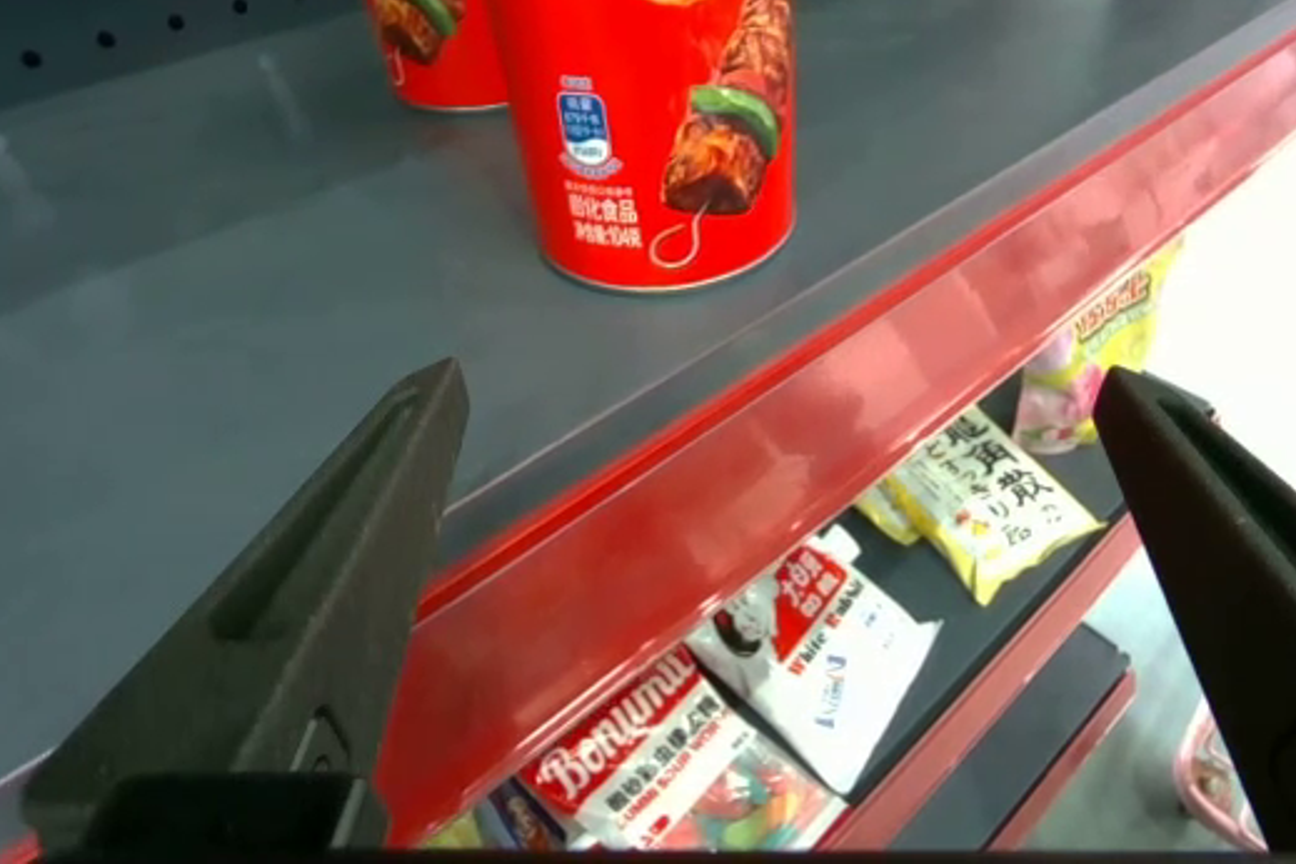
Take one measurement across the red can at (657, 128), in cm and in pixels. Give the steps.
Actual span ≈ 6.2 cm
Endpoints: (515, 128), (792, 128)
Span in the image = 792 − 515 = 277 px
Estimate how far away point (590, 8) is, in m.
0.153
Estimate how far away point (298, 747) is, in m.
0.075
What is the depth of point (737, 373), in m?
0.175
